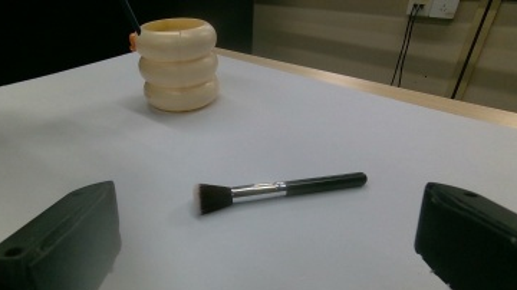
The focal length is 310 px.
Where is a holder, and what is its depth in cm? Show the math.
Pixel: (177, 63)
Edge pixels: (138, 67), (217, 62)
Size in the image = √((217 - 138)² + (67 - 62)²) = 79 px
Physical size ≈ 9.8 cm
Distance from the camera = focal length · physical size / size in the image = 310 · 9.8 / 79 = 38.5 cm
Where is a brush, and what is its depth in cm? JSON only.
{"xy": [280, 190], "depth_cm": 25.9}
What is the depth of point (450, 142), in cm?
32.3
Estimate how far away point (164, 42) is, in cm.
34.9
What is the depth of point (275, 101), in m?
0.423
